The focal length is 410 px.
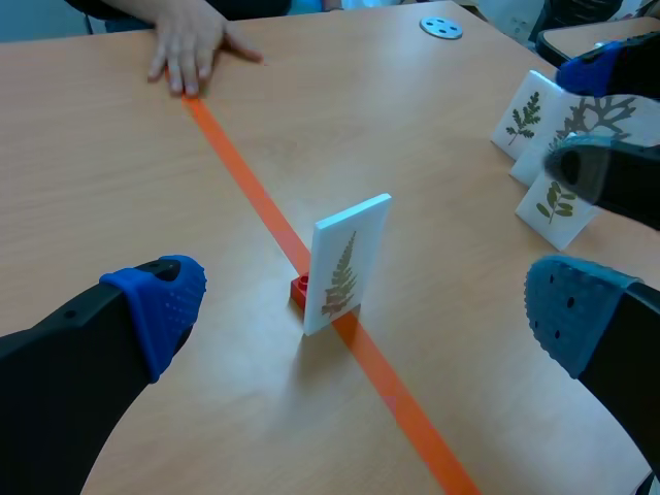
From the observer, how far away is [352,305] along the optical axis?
314 mm

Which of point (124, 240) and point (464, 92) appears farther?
point (464, 92)

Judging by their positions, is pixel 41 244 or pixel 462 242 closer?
pixel 41 244

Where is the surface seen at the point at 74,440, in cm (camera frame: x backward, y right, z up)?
(-7.2, -4.6, -3.3)

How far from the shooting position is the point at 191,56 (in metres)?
0.467

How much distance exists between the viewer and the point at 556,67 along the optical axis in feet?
2.321

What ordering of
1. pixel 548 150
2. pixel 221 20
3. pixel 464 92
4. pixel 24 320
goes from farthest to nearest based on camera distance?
pixel 464 92 → pixel 221 20 → pixel 548 150 → pixel 24 320

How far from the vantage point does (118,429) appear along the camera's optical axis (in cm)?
24.3

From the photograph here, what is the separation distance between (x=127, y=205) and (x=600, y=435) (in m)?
0.411

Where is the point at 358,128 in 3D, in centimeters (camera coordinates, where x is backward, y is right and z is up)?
(-46.6, 2.8, 14.6)

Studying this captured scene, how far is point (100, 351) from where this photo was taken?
0.078 metres

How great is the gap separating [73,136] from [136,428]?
292mm

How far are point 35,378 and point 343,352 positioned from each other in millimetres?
244

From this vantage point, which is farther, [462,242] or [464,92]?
[464,92]

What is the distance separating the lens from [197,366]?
27.4 cm

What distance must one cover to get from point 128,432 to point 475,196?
0.372 metres

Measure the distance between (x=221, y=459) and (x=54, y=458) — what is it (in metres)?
0.198

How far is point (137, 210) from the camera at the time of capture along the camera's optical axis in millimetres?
345

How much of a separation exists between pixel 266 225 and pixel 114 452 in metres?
0.200

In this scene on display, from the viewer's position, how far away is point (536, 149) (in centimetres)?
43.6

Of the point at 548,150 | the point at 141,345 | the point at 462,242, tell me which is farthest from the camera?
the point at 548,150

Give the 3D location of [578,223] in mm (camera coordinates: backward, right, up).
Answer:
(-381, 232, 31)

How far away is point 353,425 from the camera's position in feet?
0.873
